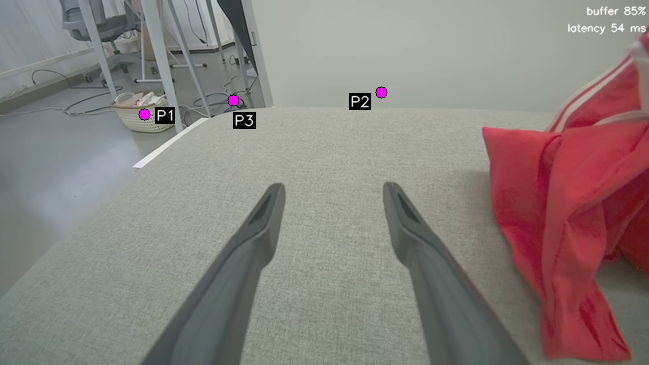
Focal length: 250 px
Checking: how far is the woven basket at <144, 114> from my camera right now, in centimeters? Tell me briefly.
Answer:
Close to 117.3 cm.
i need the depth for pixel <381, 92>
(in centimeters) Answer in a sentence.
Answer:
It's roughly 65.6 cm from the lens.
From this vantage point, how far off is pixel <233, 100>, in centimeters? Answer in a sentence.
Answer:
Pixel <233, 100> sits about 153.9 cm away.
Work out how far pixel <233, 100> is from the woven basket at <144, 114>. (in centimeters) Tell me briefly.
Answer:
Somewhere around 50.7 cm.
